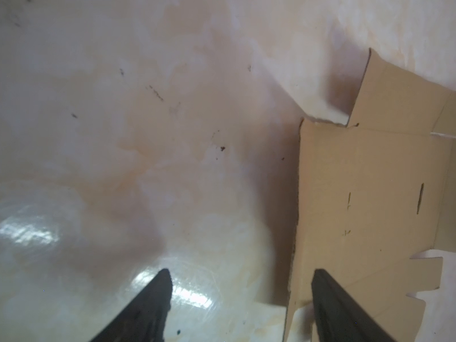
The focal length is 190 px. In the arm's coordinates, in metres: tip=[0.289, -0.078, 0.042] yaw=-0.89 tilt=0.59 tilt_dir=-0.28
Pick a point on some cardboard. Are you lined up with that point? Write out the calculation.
Cardboard: pixel (399, 190)
Going straight down, the gripper lands at: (217, 246)
Error right in the picture ≈ 0.224 m
Error up in the picture ≈ 0.008 m
Picture right, in the arm's axes = (cos(yaw), sin(yaw)) = (cos(-0.89), sin(-0.89)) = (0.629, -0.777)
Picture up, in the arm's axes = (-sin(yaw), cos(yaw)) = (0.777, 0.629)
Move = error right × picture right + error up × picture up = 0.224 × (0.629, -0.777) + 0.008 × (0.777, 0.629) = (0.147, -0.169) m
Target = tip + move = (0.289, -0.078) + (0.147, -0.169) = (0.436, -0.247) m
Distance to move = √(0.147² + (-0.169)²) = 0.224 m
Lined up (within 0.02 m)? 0.224 ≥ 0.02, so no
